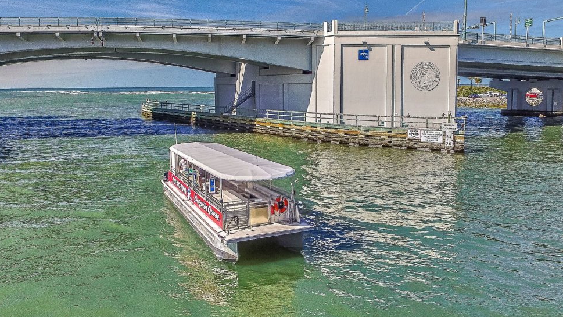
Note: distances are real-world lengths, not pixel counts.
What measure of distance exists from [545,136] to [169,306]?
1897 inches

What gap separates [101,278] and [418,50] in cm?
3821

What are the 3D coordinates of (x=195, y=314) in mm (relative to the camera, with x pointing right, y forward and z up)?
(-2021, 11450, -3667)

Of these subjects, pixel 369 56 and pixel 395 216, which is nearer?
pixel 395 216

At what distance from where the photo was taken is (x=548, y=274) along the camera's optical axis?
14.0 m

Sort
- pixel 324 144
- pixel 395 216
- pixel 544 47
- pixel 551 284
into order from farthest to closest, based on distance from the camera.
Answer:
pixel 544 47
pixel 324 144
pixel 395 216
pixel 551 284

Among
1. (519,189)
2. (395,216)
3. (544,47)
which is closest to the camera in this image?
(395,216)

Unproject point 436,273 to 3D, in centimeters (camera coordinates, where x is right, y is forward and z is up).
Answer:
(436, 1399, -324)

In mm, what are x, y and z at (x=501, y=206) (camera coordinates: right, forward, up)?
(9328, 21257, -2024)

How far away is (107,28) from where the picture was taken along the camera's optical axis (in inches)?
1635

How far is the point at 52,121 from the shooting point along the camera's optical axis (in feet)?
234

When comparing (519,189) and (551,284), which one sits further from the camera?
(519,189)

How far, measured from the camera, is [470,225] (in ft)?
60.5

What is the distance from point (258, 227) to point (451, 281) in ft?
18.3

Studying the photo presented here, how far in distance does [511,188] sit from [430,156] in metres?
10.6

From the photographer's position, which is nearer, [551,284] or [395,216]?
[551,284]

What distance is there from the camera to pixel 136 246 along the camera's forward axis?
15.9 meters

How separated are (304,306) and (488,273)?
568cm

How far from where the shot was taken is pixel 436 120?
148 feet

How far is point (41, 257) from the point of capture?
15.0m

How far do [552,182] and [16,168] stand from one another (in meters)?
30.7

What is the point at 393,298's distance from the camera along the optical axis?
12.4 meters

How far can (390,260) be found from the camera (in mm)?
14927
